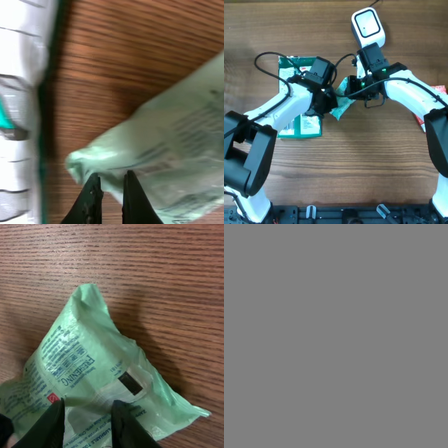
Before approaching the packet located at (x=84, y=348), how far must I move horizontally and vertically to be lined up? Left: 2 millimetres, up: 29 millimetres
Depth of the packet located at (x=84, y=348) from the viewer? About 89 millimetres
